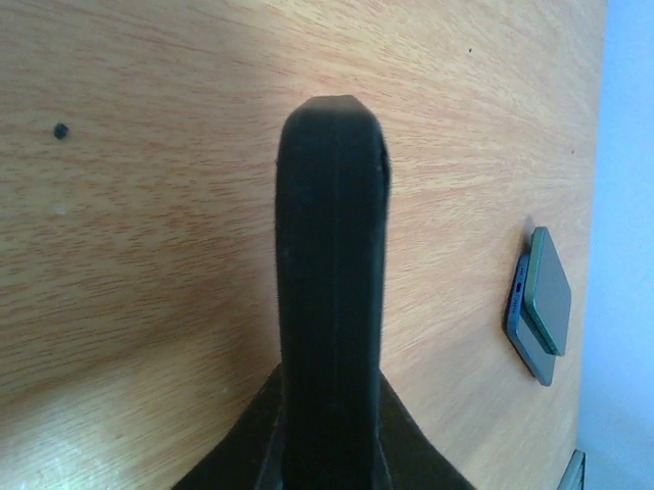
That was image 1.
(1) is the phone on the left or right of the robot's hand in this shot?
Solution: Right
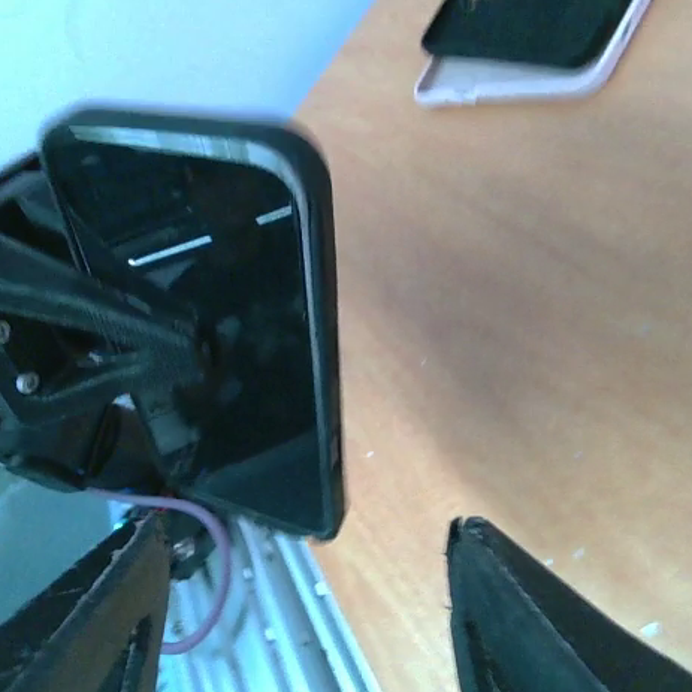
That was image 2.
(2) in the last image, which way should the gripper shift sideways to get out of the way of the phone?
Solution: Left
